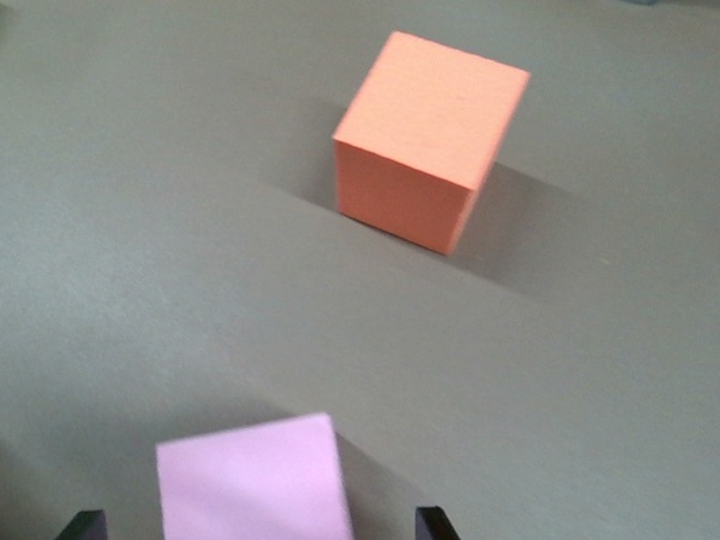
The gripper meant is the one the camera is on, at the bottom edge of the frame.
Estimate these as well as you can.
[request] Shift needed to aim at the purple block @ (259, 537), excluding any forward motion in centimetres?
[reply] Left: 0.1 cm; down: 0.8 cm
